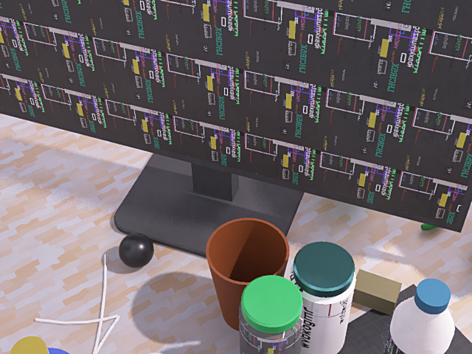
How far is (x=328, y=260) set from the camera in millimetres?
682

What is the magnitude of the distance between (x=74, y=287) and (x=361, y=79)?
419 mm

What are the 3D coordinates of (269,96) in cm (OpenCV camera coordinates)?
(3.6, -8.7, 74.3)

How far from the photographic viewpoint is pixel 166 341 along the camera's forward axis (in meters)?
0.780

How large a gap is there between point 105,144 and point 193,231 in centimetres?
21.7

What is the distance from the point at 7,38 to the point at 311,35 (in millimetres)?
381

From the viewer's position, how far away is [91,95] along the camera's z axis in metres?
0.846

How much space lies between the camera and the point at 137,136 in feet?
2.851

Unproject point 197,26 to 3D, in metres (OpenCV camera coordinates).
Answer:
(-0.040, -0.154, 0.712)

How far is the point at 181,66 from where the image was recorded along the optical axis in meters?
0.759

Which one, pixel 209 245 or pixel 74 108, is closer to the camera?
pixel 209 245

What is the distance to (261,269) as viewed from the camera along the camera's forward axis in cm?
79.6

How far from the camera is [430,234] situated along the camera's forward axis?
87.8 centimetres

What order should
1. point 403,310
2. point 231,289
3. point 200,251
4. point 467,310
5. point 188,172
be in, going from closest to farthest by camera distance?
point 403,310 < point 231,289 < point 467,310 < point 200,251 < point 188,172

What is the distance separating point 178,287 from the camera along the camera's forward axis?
0.829 metres

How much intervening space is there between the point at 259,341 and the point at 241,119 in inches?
10.02

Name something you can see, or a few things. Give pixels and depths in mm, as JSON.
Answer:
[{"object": "bottle", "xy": [422, 321], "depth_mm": 625}, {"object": "jar", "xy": [271, 317], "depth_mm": 643}]
